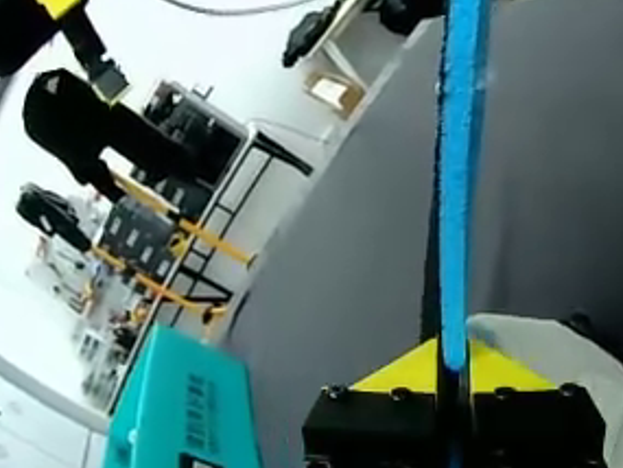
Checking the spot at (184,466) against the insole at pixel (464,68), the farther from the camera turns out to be the spot at (184,466).
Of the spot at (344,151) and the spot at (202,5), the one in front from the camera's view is the spot at (344,151).
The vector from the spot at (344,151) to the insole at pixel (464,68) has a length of 0.76 meters.
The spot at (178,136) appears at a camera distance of 2.62 meters.
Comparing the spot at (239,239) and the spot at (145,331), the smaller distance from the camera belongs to the spot at (145,331).
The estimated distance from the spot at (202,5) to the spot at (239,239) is 1.62 meters.
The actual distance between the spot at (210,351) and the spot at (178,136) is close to 2.16 meters.
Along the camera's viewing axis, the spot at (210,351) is 0.70 meters out.
